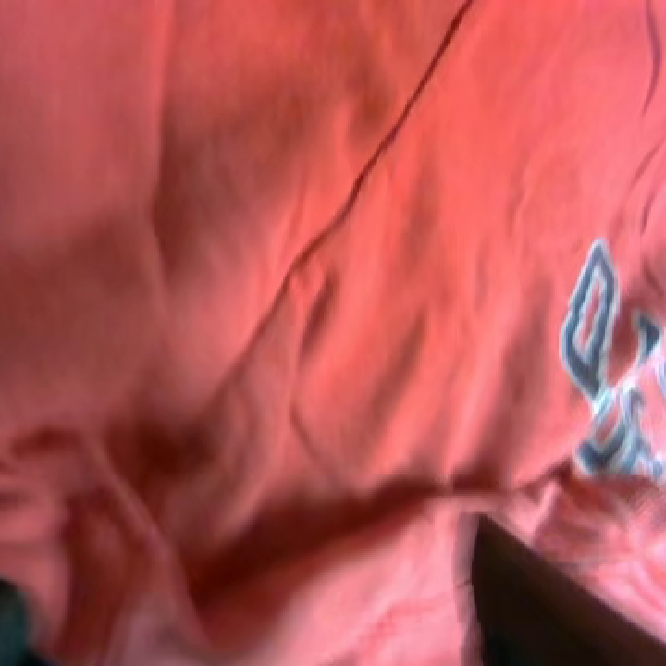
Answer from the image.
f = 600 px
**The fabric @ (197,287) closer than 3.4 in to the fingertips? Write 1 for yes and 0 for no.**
1

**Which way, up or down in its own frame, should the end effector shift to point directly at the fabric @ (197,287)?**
up

